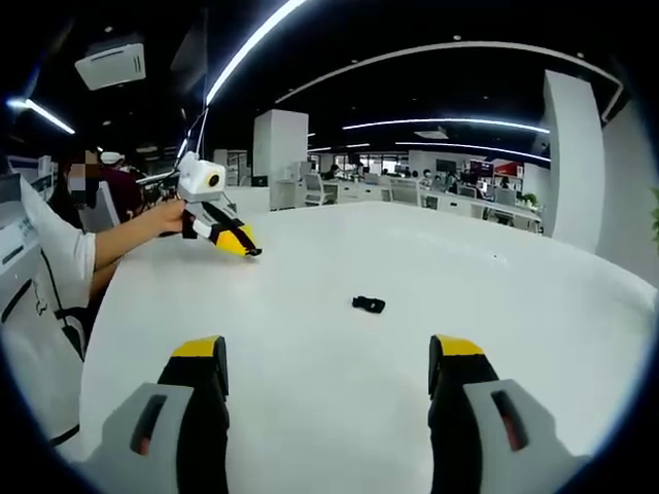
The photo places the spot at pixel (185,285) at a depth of 23.7 cm.
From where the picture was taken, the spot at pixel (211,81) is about 251.8 cm away.
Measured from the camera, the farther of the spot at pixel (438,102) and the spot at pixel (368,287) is the spot at pixel (438,102).
